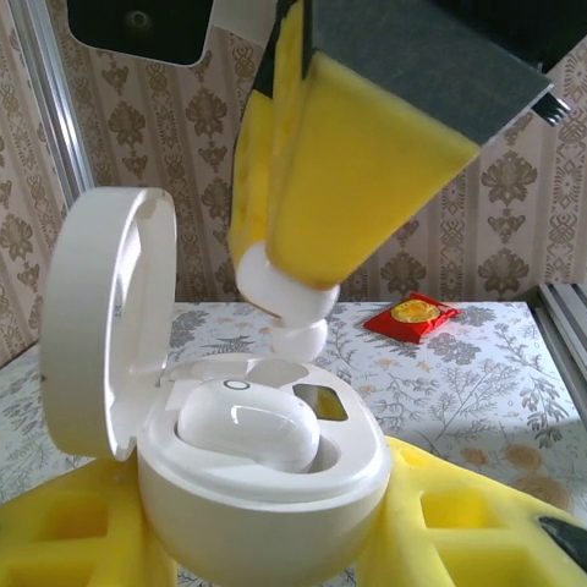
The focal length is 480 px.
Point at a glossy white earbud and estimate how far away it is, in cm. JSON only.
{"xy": [230, 416], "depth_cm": 8.0}
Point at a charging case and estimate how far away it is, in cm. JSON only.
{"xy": [243, 522], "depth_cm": 6.8}
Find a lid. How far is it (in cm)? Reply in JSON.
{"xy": [113, 269], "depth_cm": 6.9}
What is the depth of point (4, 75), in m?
0.703
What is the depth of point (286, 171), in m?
0.090
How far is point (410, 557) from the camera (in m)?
0.064
